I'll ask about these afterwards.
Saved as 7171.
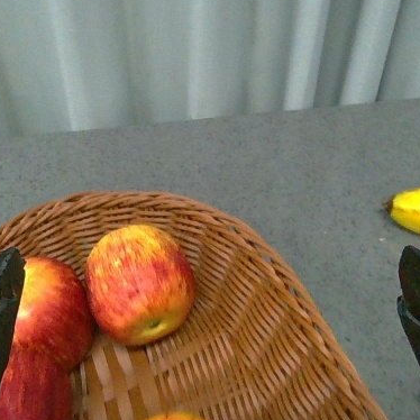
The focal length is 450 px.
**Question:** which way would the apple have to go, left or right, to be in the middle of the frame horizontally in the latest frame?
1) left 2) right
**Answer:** 2

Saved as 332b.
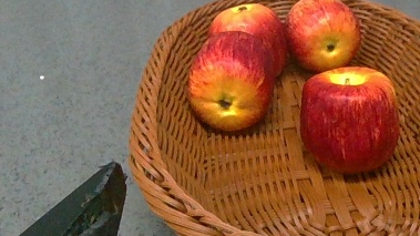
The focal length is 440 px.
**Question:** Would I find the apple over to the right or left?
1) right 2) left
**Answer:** 1

